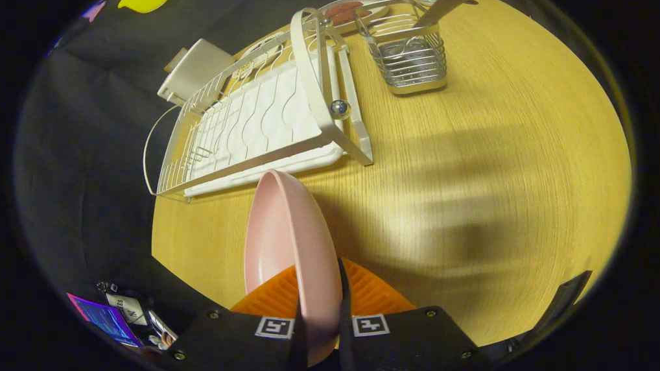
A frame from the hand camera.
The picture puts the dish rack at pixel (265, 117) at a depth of 30 centimetres.
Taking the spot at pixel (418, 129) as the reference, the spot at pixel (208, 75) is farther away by 22 centimetres.
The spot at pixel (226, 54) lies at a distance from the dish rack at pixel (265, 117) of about 41 centimetres.
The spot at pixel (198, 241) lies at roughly 33 centimetres from the camera.
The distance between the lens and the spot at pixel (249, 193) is 28 centimetres.
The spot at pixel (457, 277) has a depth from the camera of 14 centimetres.
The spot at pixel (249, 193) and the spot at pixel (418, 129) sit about 23 centimetres from each other.
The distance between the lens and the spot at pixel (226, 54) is 46 centimetres.
